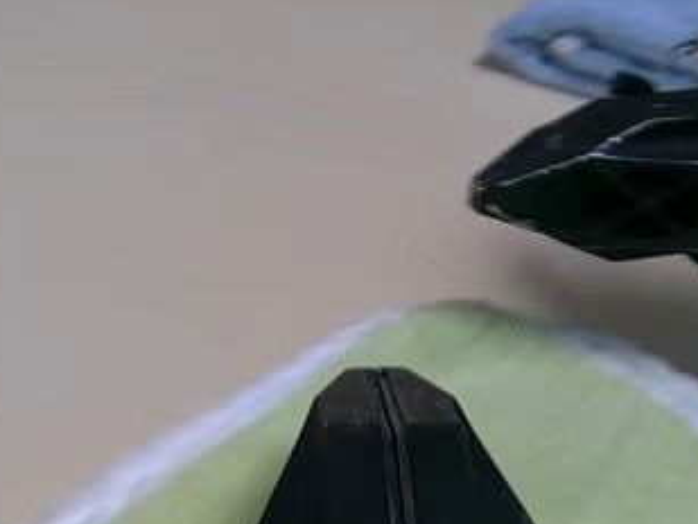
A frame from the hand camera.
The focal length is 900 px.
Point column 310, row 28 has a depth from the camera of 49.5 cm.
As the crow flies, point column 658, row 337 to point column 529, row 292 is 4.2 cm.
In camera coordinates, point column 617, row 236 has a depth of 19.2 cm.
The depth gap between point column 441, row 432 and the farther point column 563, row 251 is 22.3 cm.
From where the picture was taken, point column 529, row 292 is about 30.0 cm away.
